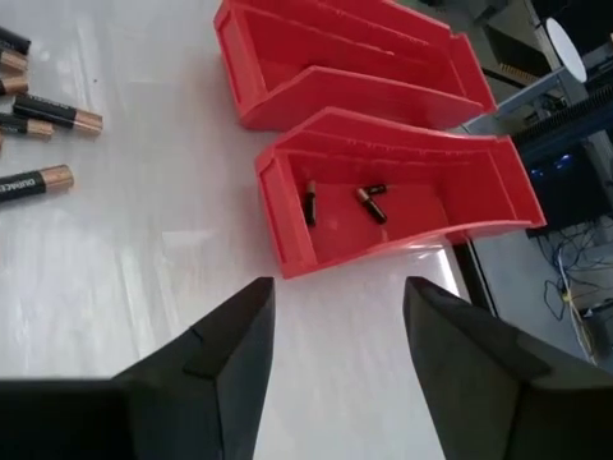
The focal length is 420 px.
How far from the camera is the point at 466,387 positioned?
77 millimetres

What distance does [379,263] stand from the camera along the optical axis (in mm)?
411

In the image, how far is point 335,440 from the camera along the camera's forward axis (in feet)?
1.014

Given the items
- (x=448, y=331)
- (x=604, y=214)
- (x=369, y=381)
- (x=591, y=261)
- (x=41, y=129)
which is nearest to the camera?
(x=448, y=331)

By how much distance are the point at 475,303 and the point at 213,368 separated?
1.575ft

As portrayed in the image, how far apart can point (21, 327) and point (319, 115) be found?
0.213 meters

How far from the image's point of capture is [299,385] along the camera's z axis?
30.7 centimetres

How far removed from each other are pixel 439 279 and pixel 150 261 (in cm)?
31.9

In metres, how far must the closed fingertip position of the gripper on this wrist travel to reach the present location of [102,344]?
0.187

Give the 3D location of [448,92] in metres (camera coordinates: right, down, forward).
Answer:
(0.170, -0.164, 0.491)

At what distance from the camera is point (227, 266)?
304mm

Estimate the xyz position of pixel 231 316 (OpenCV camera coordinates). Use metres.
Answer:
(-0.014, 0.016, 0.079)

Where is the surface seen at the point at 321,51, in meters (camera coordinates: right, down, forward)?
(0.015, -0.182, 0.419)

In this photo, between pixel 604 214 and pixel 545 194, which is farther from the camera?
pixel 545 194

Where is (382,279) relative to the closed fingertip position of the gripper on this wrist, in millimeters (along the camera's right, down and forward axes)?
(64, 30, 294)

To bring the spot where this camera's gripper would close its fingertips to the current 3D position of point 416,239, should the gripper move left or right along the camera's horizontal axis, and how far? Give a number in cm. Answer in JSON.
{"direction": "right", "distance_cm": 6.6}

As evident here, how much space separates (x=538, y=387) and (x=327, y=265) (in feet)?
0.704

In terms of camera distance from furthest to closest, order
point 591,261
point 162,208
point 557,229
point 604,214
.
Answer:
point 591,261, point 557,229, point 604,214, point 162,208

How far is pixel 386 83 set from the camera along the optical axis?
32.9cm

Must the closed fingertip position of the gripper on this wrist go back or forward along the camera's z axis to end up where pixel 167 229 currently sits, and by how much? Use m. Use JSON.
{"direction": "forward", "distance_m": 0.176}

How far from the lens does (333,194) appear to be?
15.61 inches

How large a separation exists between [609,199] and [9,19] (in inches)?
127.74

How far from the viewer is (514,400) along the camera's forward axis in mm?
63

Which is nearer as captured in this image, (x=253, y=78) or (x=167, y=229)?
(x=167, y=229)

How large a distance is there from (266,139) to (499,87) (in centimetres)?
360.1

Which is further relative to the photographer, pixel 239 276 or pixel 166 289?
pixel 239 276

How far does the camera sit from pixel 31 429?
0.034 metres
